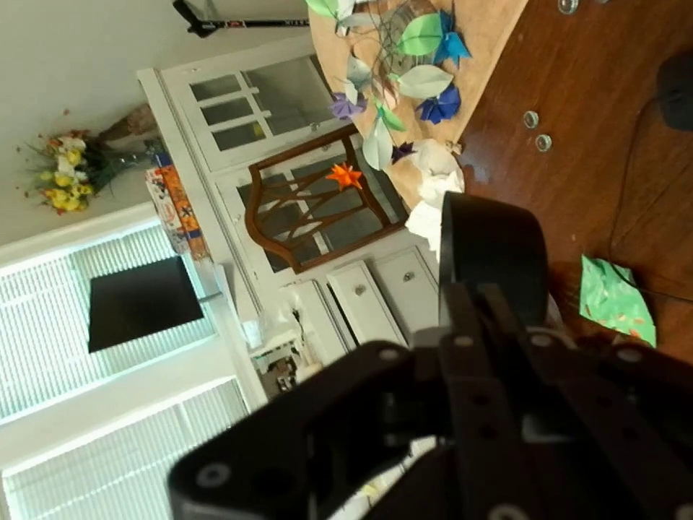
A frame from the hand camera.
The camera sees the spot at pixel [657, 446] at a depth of 0.08 m.
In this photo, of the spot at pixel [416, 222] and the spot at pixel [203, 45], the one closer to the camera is the spot at pixel [416, 222].
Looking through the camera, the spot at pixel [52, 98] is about 2.20 m away.
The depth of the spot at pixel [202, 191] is 2.10 m.
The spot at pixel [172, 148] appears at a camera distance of 2.18 m.
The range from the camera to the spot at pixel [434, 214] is 0.76 m.
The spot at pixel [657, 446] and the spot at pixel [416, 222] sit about 0.71 m from each other.
